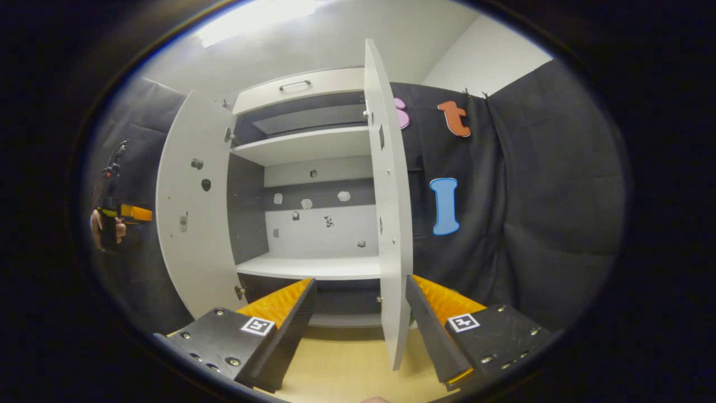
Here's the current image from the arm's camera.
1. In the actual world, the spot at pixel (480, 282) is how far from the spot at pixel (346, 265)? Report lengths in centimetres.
88.5
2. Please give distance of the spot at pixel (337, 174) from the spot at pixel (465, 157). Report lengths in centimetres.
69.1
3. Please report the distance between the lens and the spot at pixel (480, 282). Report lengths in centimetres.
81.9
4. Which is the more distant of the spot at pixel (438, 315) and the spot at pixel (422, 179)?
spot at pixel (422, 179)
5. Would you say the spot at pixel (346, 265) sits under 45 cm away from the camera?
No.
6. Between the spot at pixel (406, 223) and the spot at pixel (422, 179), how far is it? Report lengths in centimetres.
69.8
